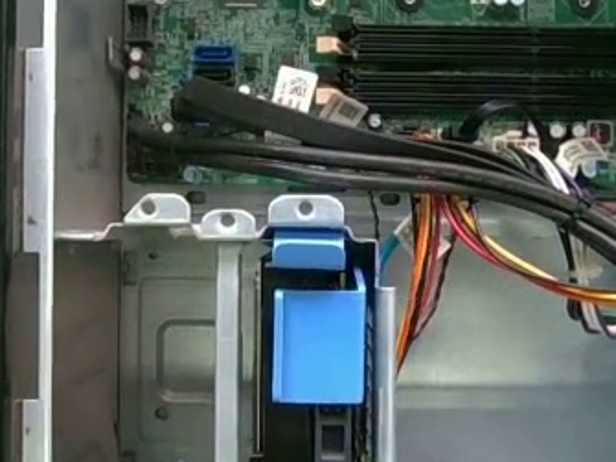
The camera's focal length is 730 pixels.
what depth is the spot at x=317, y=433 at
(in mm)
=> 173 mm
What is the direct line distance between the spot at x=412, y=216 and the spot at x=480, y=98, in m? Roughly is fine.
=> 0.08 m
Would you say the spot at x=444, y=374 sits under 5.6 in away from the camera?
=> Nope
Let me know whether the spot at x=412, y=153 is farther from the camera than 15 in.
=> Nope
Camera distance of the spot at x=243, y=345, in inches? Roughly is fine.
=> 7 in
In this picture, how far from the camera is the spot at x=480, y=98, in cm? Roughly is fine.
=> 30 cm
